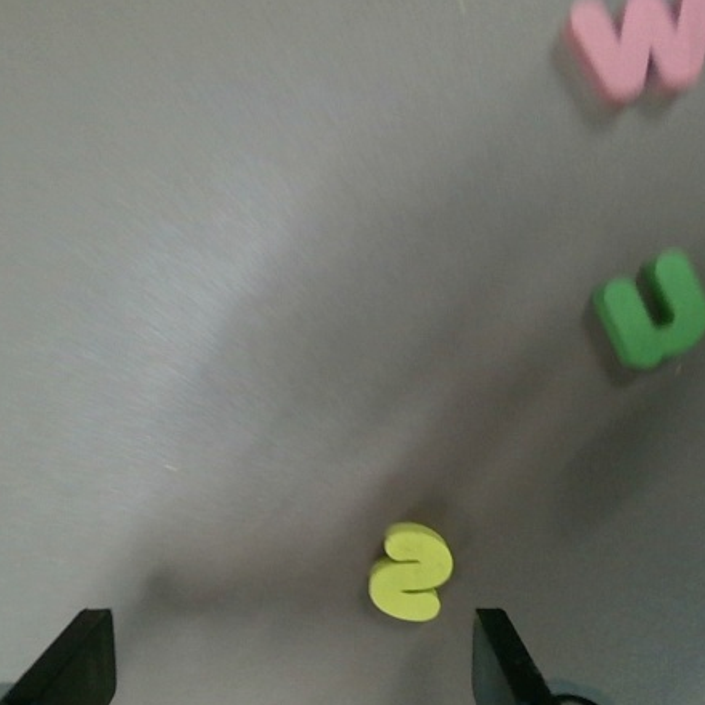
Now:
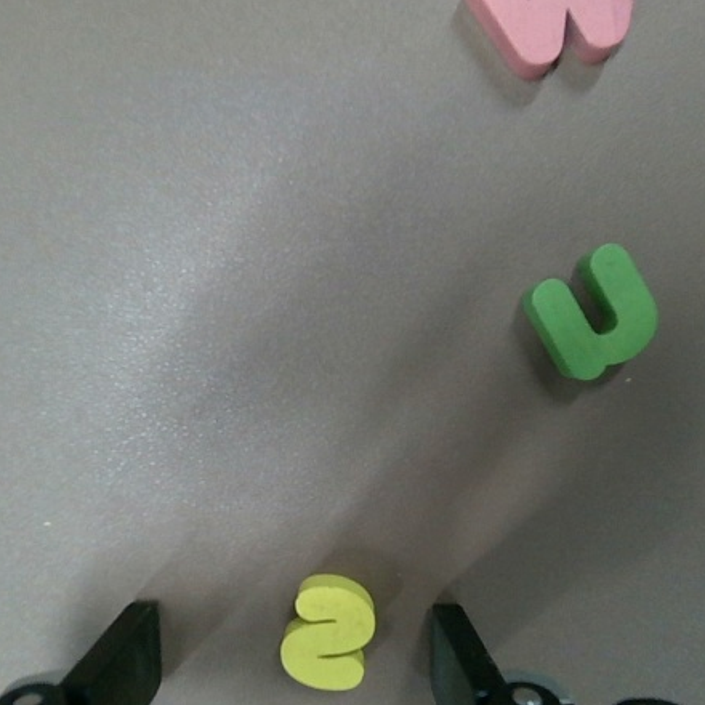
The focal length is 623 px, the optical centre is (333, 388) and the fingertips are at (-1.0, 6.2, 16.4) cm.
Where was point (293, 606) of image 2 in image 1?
[382, 546]
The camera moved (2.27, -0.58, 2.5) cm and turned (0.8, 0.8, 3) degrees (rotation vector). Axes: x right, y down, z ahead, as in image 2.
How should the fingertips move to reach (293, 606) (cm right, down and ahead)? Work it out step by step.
Same point in image 1: (382, 546)
Lens distortion: small
With the camera's turn undone = (382, 546) rotated by (-0.8, -0.8, -3) degrees = (382, 553)
Disparity in x = 382 − 293 = 89 px
Pixels from centre = 382 − 333 = 49 px
Depth = (focal length × move right − pixels from centre × move ahead) / disparity = (623 × 2.27 − 49 × 2.5) / 89 = (1414.21 − 122.5) / 89 = 1291.71 / 89 = 14.5 cm
Right of the camera = (x − centre x) × depth / focal length = (293 − 333) × 14.5 / 623 = -0.9 cm
Down from the camera = (y − centre y) × depth / focal length = (606 − 388) × 14.5 / 623 = 5.1 cm
Offset = (right, down, depth) − fingertips = (-0.9, 5.1, 14.5) − (-1.0, 6.2, 16.4) = (0.1, -1.1, -1.9) cm
Between the fingers? maybe
